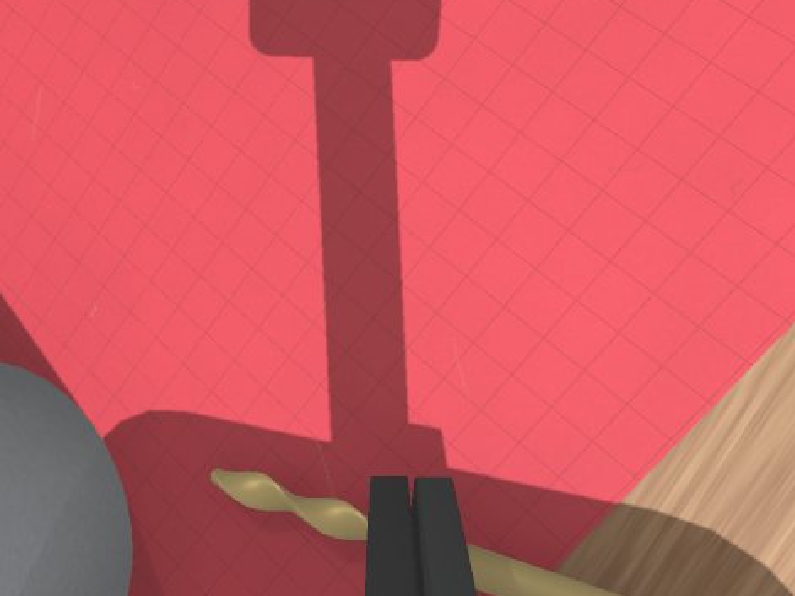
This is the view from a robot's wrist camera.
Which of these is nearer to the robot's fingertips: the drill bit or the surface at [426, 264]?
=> Closer one's the drill bit.
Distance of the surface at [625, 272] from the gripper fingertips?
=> My estimate: 0.053 metres.
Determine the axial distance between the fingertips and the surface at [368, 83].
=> Something like 0.055 metres.
